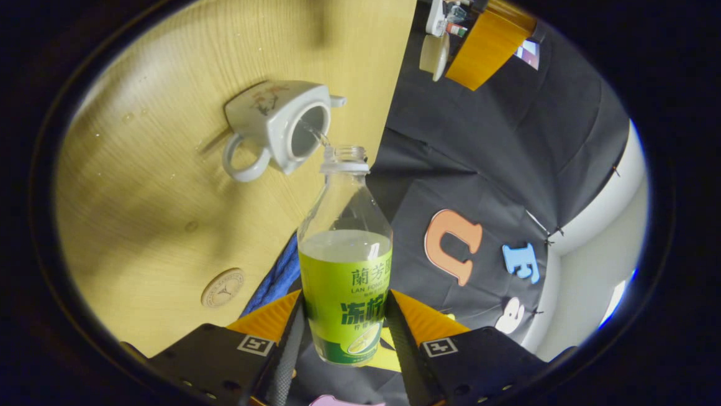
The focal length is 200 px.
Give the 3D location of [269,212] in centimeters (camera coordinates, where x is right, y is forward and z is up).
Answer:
(-15.6, 32.0, -1.8)

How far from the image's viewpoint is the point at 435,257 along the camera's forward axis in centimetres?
74.7

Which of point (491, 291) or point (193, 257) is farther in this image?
point (491, 291)

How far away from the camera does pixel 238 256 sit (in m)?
0.280

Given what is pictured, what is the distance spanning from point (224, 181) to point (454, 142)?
0.981 metres

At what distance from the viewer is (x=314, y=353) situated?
45.1 centimetres

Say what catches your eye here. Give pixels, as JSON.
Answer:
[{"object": "green-labelled water bottle", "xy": [345, 245]}, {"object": "white teapot lid", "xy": [285, 119]}, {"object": "round wooden coaster", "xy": [222, 288]}, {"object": "wooden table", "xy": [156, 183]}]

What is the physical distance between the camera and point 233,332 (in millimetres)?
59

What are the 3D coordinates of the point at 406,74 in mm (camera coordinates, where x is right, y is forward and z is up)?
(228, 751, 689)

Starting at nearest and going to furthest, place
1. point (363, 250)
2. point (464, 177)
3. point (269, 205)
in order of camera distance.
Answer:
point (363, 250)
point (269, 205)
point (464, 177)

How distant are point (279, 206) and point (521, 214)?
1.474 metres

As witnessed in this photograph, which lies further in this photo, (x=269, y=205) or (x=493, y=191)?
(x=493, y=191)

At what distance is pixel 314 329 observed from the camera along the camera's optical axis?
0.370ft

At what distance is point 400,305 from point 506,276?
1109 mm

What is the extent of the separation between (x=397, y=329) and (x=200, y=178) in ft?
0.725

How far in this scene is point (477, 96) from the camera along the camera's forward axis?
2.391ft

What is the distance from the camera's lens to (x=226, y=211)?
21.3 centimetres

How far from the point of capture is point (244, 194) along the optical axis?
235mm
